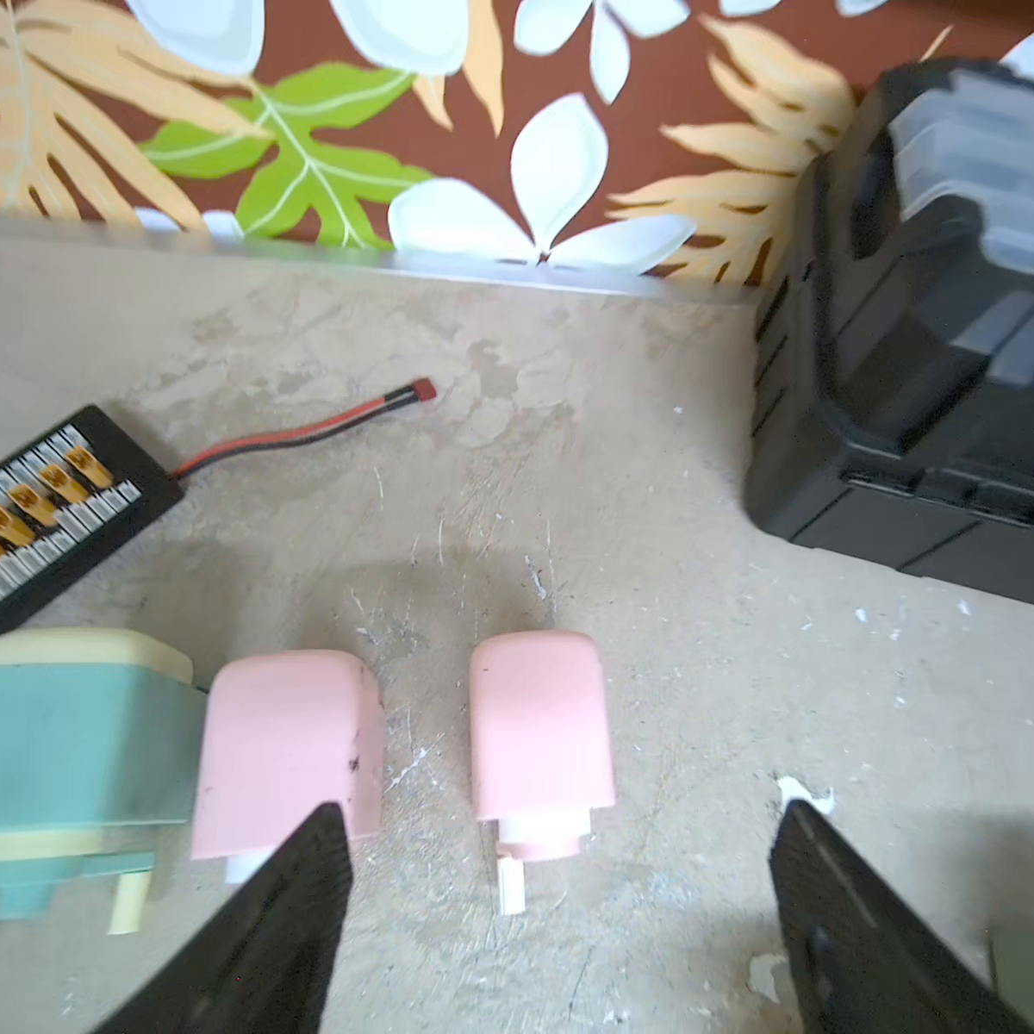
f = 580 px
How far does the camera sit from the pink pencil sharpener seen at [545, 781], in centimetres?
21.3
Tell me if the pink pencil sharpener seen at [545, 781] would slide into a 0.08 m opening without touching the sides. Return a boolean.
true
